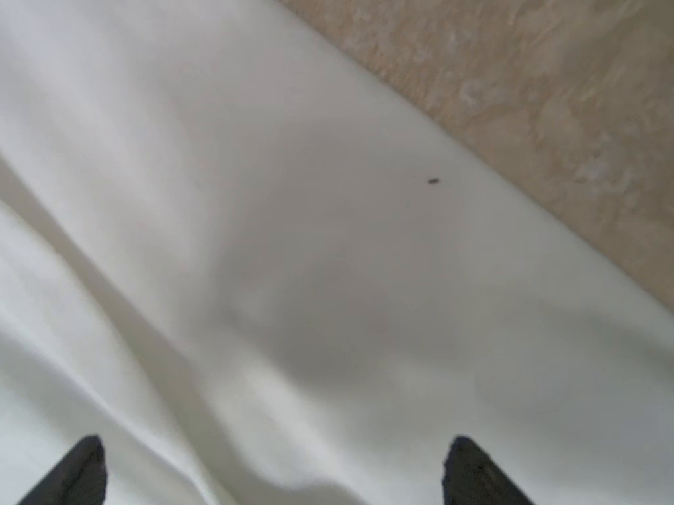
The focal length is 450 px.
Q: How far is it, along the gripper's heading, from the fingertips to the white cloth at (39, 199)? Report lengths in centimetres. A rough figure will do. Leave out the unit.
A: 6
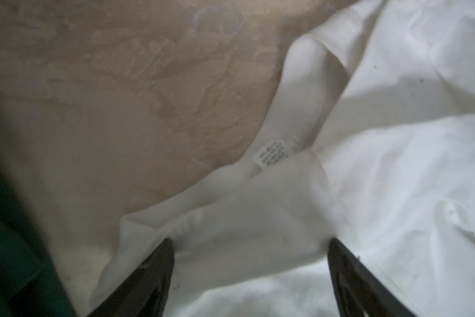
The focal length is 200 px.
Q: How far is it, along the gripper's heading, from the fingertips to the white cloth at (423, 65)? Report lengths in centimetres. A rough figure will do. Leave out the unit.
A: 5
